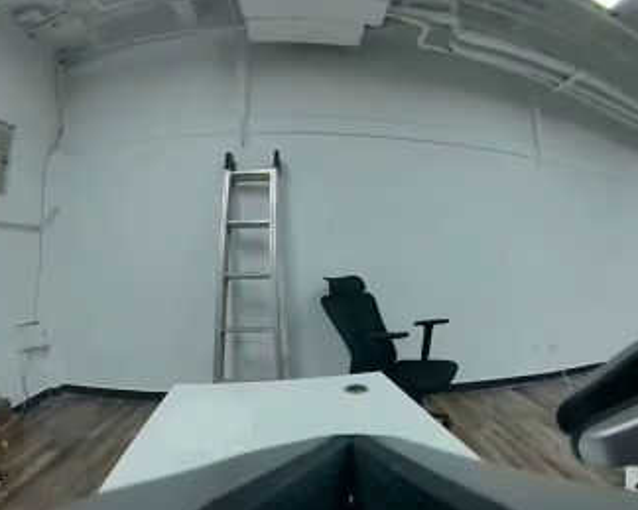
> Estimate the real-world distance between the surface at [97, 286] and the surface at [191, 349].
[A] 0.43 m
[B] 0.89 m
B
> What depth would a depth sensor at the camera report for the surface at [524, 162]?
[A] 1.13 m
[B] 2.18 m
B
> Estimate how far from the lens the surface at [262, 296] is.
[A] 1.02 m
[B] 2.03 m
[C] 4.06 m
[D] 8.10 m
B
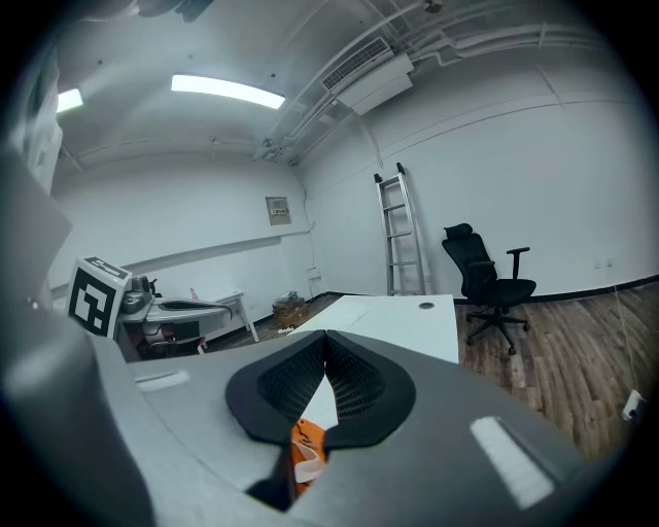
> Estimate the real-world distance between the surface at [439, 235] and the surface at [452, 196].
[A] 0.46 m
[B] 0.28 m
A
> What depth would a depth sensor at the camera report for the surface at [249, 190]?
[A] 2.25 m
[B] 1.45 m
A
> Estimate how far from the lens the surface at [283, 265] is.
[A] 2.66 m
[B] 1.30 m
A
